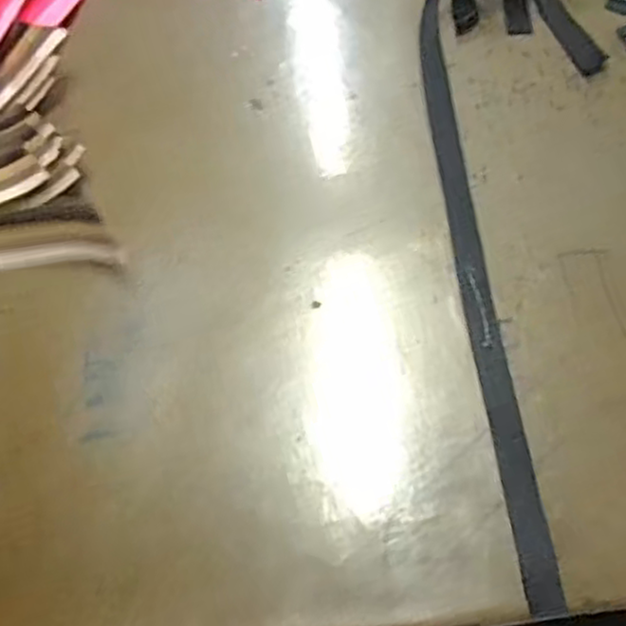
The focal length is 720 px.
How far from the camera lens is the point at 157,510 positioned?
14.00 inches

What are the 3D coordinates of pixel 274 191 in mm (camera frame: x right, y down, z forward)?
(-21, -68, 399)

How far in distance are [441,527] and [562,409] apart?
81 millimetres

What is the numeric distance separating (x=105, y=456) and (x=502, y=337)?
0.673 ft

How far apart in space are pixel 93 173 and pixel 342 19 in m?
0.18

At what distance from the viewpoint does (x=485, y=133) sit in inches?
15.73

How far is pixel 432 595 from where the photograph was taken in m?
0.33

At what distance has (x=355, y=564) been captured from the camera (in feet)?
1.12

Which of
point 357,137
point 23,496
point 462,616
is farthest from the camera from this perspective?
point 357,137

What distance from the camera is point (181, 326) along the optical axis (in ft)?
1.24

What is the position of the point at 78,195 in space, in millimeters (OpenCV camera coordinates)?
(-129, -65, 398)

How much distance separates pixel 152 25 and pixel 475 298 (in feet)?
0.85

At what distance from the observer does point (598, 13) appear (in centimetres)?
41.8

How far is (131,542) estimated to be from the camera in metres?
0.35

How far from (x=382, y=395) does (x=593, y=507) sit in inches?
4.32

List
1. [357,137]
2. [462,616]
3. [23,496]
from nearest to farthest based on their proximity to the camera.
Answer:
[462,616] < [23,496] < [357,137]

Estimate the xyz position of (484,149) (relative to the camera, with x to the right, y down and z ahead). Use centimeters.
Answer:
(9.6, -9.2, 39.7)

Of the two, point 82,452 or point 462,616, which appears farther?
point 82,452

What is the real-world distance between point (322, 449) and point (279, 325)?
0.218ft

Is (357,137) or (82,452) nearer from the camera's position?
(82,452)

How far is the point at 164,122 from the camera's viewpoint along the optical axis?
416 millimetres

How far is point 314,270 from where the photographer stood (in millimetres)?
384

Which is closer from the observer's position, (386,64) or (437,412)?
(437,412)
